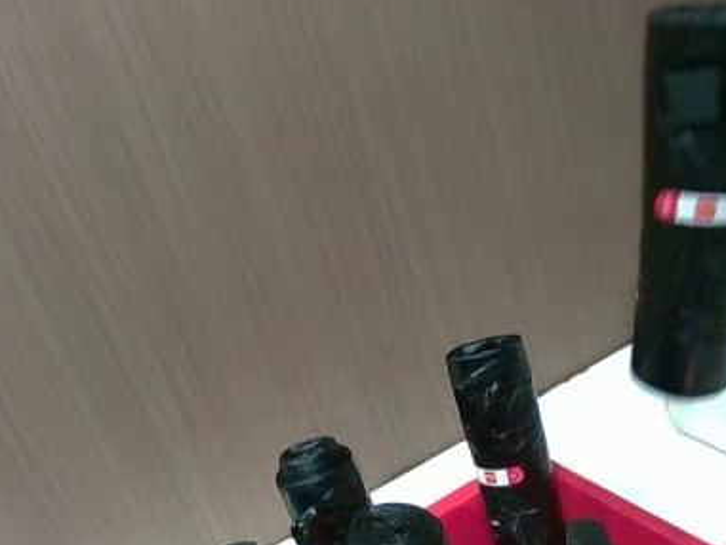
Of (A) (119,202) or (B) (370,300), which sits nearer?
(A) (119,202)

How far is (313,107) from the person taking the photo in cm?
56.3

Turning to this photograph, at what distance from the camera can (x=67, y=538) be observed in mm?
528

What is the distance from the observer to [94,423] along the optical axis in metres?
0.526

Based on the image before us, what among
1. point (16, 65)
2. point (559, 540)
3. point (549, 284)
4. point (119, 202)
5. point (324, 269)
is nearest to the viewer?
point (559, 540)

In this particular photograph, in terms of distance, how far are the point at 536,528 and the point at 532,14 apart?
1.375ft

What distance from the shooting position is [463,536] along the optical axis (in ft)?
1.514

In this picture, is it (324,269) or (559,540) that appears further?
(324,269)

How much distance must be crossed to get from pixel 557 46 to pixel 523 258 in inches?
7.20

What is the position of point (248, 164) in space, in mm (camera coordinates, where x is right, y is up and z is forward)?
(-82, 77, 549)

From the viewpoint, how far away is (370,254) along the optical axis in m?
0.600

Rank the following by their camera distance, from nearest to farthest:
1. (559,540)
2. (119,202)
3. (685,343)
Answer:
1. (685,343)
2. (559,540)
3. (119,202)

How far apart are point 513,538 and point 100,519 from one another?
0.298 metres

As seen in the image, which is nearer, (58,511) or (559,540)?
(559,540)

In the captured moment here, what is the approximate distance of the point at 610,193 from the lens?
69.6 cm

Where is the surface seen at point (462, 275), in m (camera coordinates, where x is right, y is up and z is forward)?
(0.085, -0.003, 0.640)

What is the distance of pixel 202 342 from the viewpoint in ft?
1.809

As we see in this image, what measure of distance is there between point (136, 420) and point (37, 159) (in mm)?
191

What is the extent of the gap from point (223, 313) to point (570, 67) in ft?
1.198

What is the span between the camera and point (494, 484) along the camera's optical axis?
16.97 inches

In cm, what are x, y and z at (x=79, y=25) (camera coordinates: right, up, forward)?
(-18.1, 15.7, 49.0)

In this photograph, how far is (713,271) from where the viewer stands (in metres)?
0.272

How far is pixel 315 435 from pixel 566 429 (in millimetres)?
214
